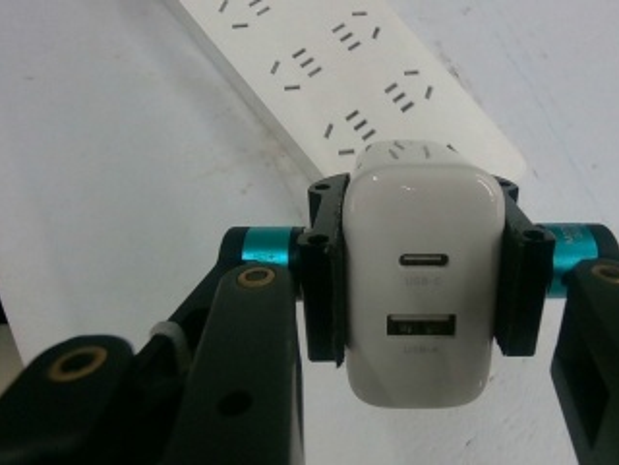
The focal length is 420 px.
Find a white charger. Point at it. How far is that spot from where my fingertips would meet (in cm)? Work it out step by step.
Where the fingertips would meet: at (408, 256), depth: about 11.2 cm
White charger: at (422, 217), depth: about 9.0 cm
Ahead = object depth - fingertip depth = 9.0 - 11.2 = -2.2 cm
Right of the fingertips: about 0.1 cm
Down from the fingertips: about -1.0 cm
Distance = sqrt(ahead^2 + right^2 + down^2) = sqrt((-2.2)^2 + 0.1^2 + (-1.0)^2) = 2.4 cm
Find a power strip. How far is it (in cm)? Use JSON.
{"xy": [325, 62], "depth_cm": 21.0}
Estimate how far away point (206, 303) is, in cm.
8.0
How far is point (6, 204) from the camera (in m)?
0.204
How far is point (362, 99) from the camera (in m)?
0.208
